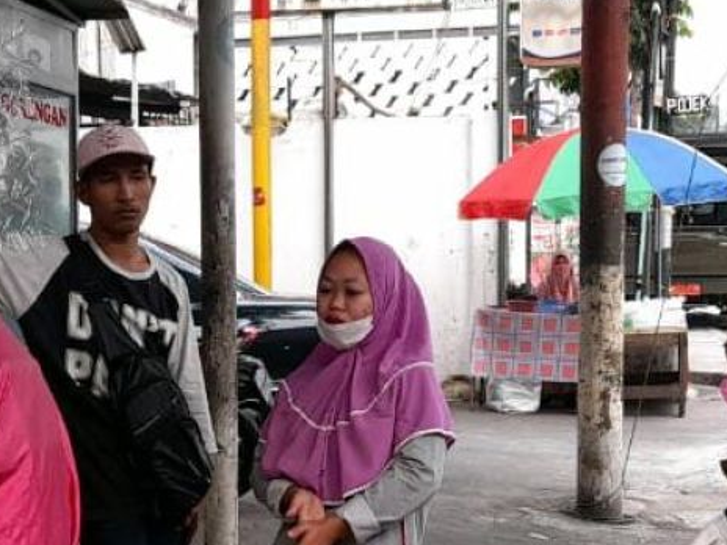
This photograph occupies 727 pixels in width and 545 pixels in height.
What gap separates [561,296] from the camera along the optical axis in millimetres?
10273

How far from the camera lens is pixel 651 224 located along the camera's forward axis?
1565 cm

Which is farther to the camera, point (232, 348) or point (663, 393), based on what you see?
point (663, 393)

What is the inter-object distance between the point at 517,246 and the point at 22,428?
11367 millimetres

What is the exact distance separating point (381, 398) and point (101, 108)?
9.84 meters

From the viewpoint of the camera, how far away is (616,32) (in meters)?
6.73

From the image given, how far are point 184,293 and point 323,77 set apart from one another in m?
7.57

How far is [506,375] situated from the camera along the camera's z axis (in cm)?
1000

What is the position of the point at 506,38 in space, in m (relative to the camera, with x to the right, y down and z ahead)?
(1.27, -2.11, 10.91)

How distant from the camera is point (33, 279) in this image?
10.8ft

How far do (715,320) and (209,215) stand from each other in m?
12.3

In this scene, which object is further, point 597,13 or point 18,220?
point 597,13

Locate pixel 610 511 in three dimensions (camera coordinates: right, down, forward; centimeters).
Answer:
(137, 134, 696)

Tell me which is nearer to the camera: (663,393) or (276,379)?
(276,379)

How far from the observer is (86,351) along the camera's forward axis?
10.5 feet

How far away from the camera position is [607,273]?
22.1 feet

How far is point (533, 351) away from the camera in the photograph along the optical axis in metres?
9.87

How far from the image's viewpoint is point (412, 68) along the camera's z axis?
469 inches

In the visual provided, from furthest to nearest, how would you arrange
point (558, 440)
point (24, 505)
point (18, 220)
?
point (558, 440) > point (18, 220) > point (24, 505)

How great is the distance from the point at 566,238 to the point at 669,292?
1364 millimetres

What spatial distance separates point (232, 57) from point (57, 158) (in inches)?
33.3

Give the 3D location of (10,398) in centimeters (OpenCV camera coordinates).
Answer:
(-49, 18, 163)

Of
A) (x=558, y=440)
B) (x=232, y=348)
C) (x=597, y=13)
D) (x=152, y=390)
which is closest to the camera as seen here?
(x=152, y=390)
